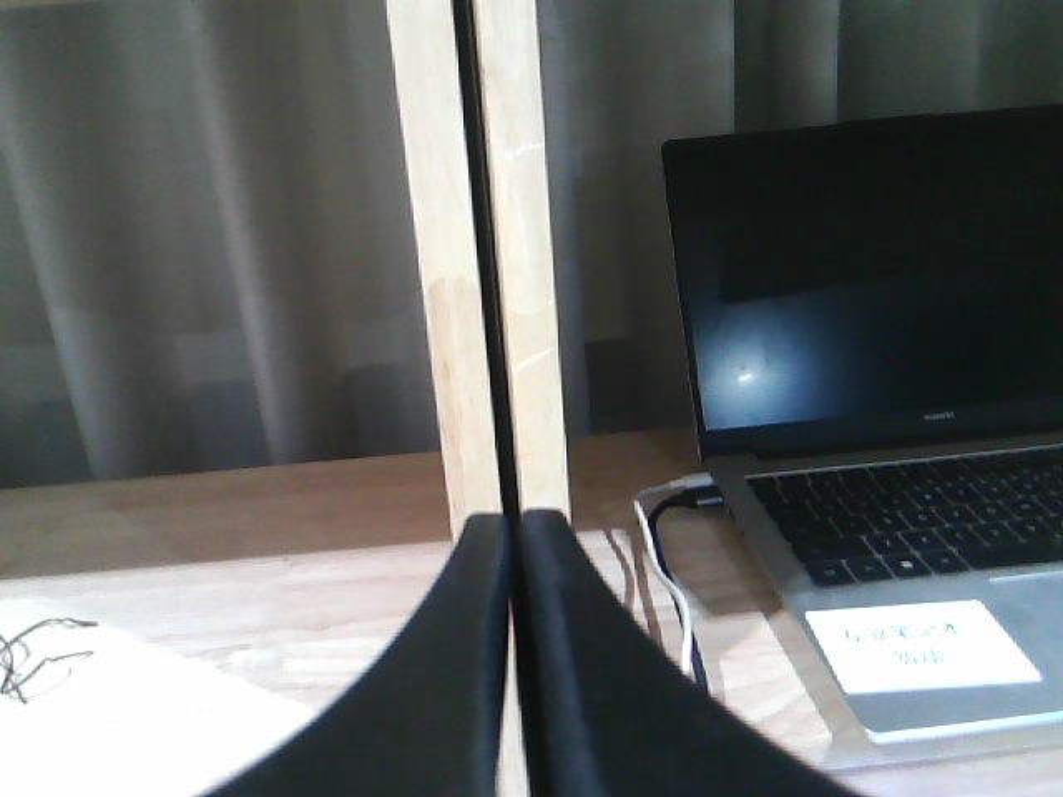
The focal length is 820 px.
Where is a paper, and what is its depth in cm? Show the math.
Location: (914, 646)
Endpoints: (825, 653), (1012, 640)
Apparent size = sqrt((1012 - 825)**2 + (653 - 640)**2) = 187 px
True size ~ 7.8 cm
Depth = focal length * true size / apparent size = 820 * 7.8 / 187 = 34.2 cm
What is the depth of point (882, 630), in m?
0.359
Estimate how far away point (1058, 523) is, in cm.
41.8
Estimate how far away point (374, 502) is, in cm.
52.8
